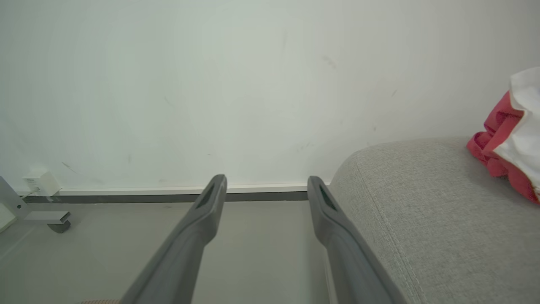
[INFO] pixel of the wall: (211, 85)
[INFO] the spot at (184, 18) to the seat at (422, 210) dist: 22.4 inches
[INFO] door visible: no
